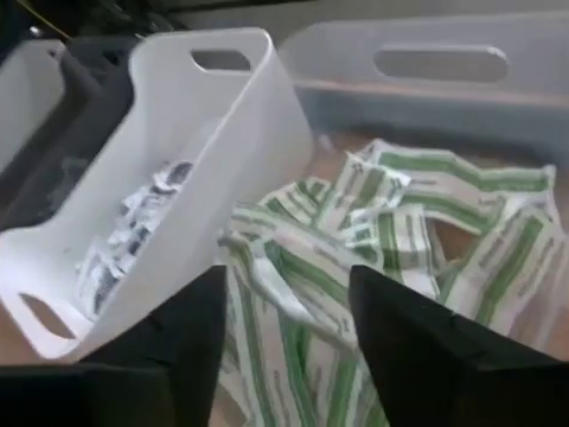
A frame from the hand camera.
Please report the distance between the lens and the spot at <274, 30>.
Seen from the camera, the spot at <274, 30> lies at a depth of 195.3 cm.

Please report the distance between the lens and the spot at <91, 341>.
Seen from the camera, the spot at <91, 341> lies at a depth of 15.1 cm.

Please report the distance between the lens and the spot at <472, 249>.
Seen from the camera, the spot at <472, 249> lies at a depth of 16.6 cm.

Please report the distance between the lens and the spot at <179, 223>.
Seen from the camera, the spot at <179, 223> lies at a depth of 17.1 cm.

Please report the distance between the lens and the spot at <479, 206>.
Seen from the camera, the spot at <479, 206> lies at a depth of 17.4 cm.

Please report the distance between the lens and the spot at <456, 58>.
Seen from the camera, the spot at <456, 58> lies at a depth of 16.2 cm.

